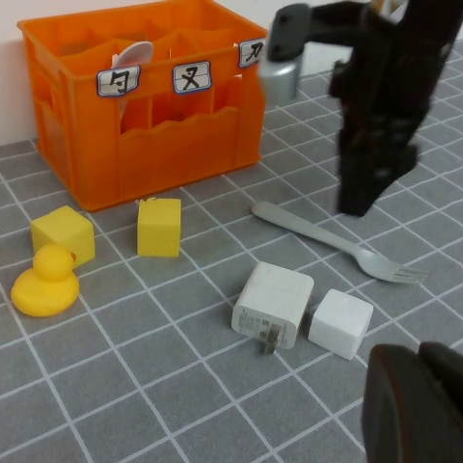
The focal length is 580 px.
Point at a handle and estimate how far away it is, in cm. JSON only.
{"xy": [266, 211], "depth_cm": 54.2}
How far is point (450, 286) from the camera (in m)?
0.47
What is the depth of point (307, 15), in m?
0.36
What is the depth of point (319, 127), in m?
0.68
